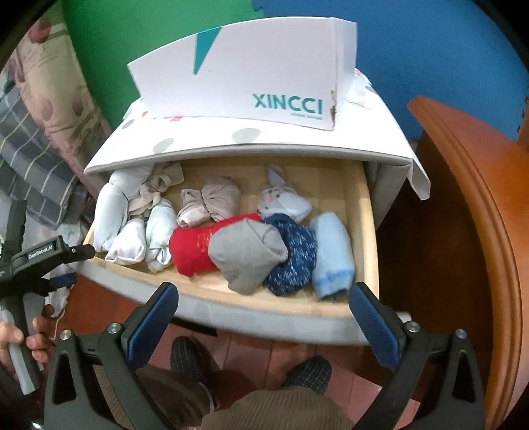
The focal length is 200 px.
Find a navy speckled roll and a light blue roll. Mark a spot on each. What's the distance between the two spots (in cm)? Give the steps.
Navy speckled roll: at (293, 261), depth ≈ 21.9 cm
Light blue roll: at (331, 261), depth ≈ 21.3 cm
Offset across the image ≈ 4.2 cm
Depth offset = 21.9 − 21.3 = 0.6 cm
Distance = √(offset across the image² + depth offset²) = √(4.2² + 0.6²) = 4.2 cm
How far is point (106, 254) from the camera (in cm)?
25.3
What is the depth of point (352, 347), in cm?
44.1
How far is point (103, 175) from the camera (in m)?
0.289
